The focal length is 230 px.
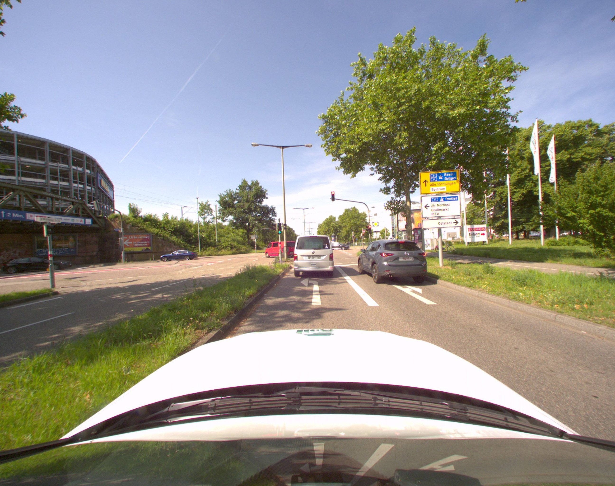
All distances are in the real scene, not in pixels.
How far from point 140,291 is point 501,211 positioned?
59.0 meters

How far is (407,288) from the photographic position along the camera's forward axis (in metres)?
7.56

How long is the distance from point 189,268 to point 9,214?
68.0ft

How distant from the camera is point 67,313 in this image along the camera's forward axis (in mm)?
6119

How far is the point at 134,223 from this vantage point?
115 feet

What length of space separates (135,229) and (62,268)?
1284cm

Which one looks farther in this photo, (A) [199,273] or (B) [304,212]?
(B) [304,212]

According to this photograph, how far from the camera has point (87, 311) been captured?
620 cm

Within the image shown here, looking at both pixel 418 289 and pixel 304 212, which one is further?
pixel 304 212

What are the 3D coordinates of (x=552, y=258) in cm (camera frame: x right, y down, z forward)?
(1327, 92, 1271)

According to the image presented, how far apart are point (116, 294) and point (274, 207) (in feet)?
210

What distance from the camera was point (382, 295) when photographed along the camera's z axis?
6673 millimetres

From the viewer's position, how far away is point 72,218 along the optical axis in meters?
28.8

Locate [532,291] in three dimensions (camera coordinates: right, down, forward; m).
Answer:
(5.61, 1.25, 5.85)

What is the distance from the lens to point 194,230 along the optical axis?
41.7m

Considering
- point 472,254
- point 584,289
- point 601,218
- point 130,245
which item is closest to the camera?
point 584,289

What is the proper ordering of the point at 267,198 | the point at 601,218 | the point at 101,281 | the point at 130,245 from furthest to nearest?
the point at 267,198, the point at 130,245, the point at 101,281, the point at 601,218

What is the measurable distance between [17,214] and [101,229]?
30.9ft

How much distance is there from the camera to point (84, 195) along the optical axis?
62.5 meters

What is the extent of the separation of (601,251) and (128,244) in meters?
47.4

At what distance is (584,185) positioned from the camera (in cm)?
1110

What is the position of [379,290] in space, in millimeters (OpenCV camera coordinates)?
(2214, 1569, 7567)
